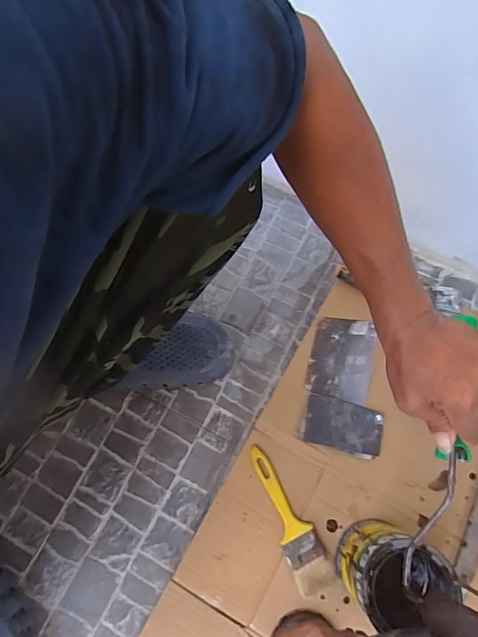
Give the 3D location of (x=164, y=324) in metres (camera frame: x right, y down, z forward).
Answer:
(-0.084, 0.007, 0.476)

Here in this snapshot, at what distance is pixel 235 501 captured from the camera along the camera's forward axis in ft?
1.98

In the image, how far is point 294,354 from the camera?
2.200ft

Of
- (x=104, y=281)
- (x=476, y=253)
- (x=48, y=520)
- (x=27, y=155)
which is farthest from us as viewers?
(x=476, y=253)

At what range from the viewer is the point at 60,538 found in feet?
1.96

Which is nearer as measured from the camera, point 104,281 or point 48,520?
point 104,281

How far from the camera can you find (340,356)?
0.66 meters

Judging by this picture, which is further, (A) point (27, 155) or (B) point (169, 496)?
(B) point (169, 496)

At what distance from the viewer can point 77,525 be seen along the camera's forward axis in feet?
1.97

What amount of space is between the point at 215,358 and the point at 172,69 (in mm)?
448

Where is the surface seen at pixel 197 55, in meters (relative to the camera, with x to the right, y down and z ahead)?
(-0.019, -0.123, 0.196)

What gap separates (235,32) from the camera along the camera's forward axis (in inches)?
8.35

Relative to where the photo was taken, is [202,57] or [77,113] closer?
[77,113]

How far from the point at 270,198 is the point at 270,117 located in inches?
20.88

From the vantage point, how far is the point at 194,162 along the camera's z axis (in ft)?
0.76

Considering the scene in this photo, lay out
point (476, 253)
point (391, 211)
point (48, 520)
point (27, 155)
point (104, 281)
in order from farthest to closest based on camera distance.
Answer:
1. point (476, 253)
2. point (48, 520)
3. point (391, 211)
4. point (104, 281)
5. point (27, 155)

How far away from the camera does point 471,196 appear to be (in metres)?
0.58

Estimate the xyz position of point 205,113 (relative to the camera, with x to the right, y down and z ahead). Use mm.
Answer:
(-17, -103, 210)

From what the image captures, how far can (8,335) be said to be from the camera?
0.20m

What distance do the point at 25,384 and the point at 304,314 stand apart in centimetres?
48.8

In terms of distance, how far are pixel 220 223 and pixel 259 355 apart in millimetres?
411

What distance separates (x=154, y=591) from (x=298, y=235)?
1.950ft

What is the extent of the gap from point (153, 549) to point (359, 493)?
302 millimetres
